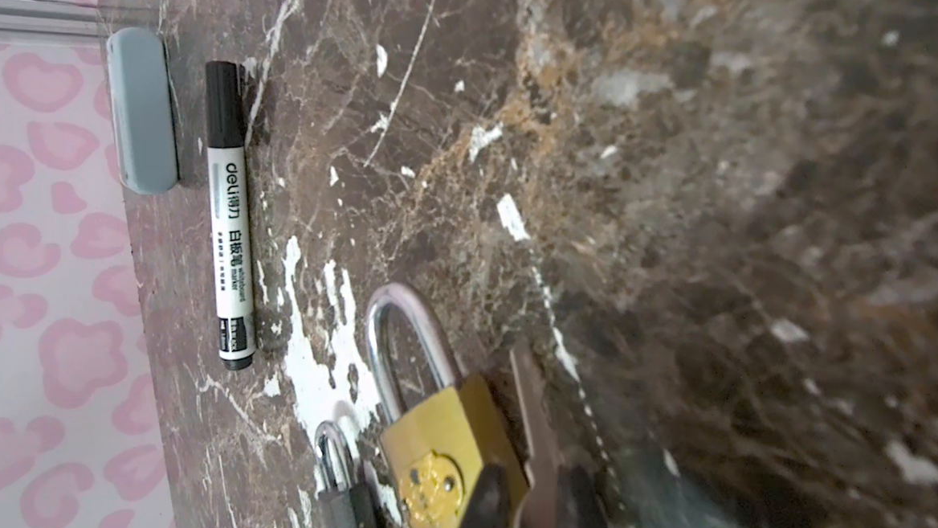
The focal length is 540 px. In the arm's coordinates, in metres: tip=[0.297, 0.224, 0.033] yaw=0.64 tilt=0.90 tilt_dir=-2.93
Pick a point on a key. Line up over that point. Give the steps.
Key: pixel (526, 396)
Spot straight below the gripper: (606, 441)
Error right in the picture ~ -0.021 m
Error up in the picture ~ 0.002 m
Picture right, in the arm's axes = (cos(yaw), sin(yaw)) = (cos(0.64), sin(0.64)) = (0.802, 0.597)
Picture up, in the arm's axes = (-sin(yaw), cos(yaw)) = (-0.597, 0.802)
Move = error right * picture right + error up * picture up = -0.021 * (0.802, 0.597) + 0.002 * (-0.597, 0.802) = (-0.018, -0.011) m
New position = tip + move = (0.297, 0.224) + (-0.018, -0.011) = (0.279, 0.213) m
Distance to move = sqrt((-0.018)**2 + (-0.011)**2) = 0.021 m
Lined up to begin with (within 0.02 m)? 0.021 >= 0.02, so no
